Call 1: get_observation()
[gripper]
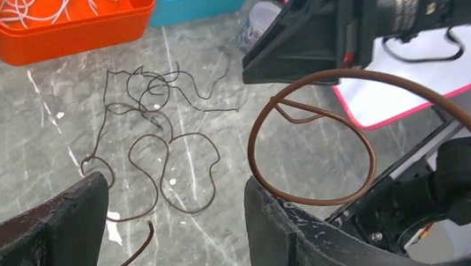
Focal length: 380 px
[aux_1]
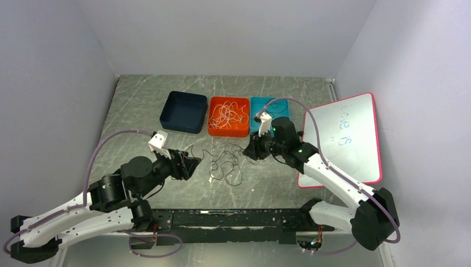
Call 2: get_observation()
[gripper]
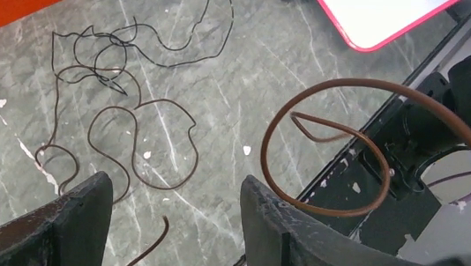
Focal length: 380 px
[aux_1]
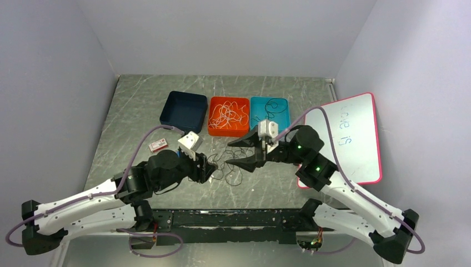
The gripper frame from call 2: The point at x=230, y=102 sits 16.5 inches from the camera.
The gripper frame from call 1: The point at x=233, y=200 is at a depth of 17.6 inches.
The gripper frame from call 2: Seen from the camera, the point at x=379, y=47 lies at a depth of 17.9 inches.
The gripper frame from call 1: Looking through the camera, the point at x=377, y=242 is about 19.9 inches away.
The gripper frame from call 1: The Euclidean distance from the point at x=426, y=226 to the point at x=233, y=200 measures 10.9 inches.
